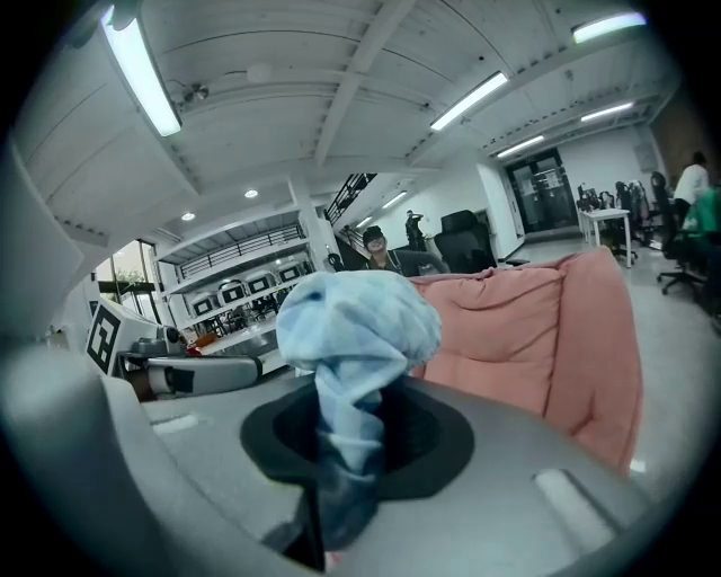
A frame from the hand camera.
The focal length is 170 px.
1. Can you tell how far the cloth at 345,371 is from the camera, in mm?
73 mm
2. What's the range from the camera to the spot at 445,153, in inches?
127 in
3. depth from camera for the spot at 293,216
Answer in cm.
223 cm
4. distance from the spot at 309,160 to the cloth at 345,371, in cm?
336 cm
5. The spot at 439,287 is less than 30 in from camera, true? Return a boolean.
True
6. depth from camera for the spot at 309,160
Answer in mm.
2430 mm
